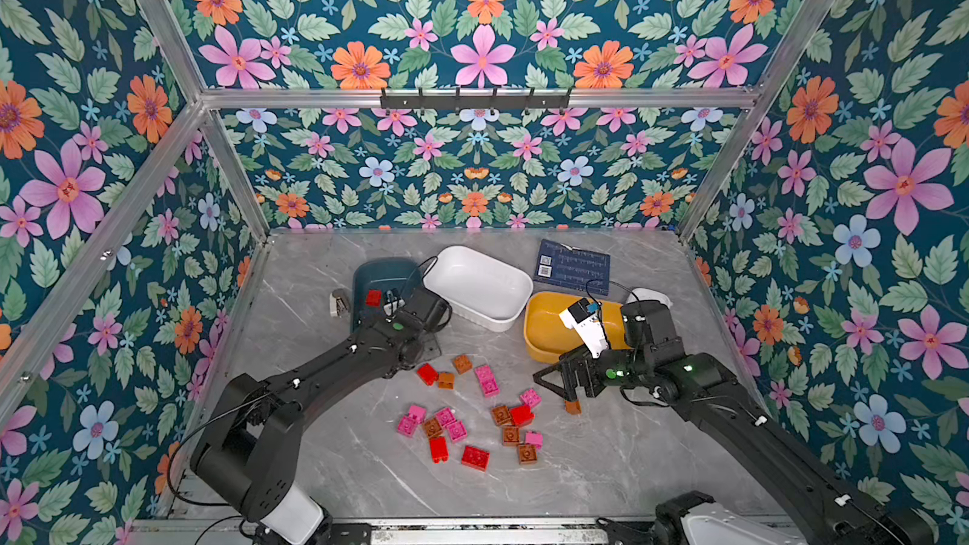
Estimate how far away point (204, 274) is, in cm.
100.9
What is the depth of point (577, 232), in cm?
122.5
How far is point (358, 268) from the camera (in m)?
1.065
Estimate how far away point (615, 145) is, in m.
1.060
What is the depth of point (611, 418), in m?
0.899
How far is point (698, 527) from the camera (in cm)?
61.6
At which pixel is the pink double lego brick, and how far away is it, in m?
(490, 386), 0.931 m
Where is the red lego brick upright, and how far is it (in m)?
(439, 452), 0.847 m
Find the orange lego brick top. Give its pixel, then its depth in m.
(463, 364), 0.956 m
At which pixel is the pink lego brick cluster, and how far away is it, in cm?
(456, 429), 86.6 cm
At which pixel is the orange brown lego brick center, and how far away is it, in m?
(502, 415), 0.891 m
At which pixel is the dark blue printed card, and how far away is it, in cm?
(559, 264), 113.5 cm
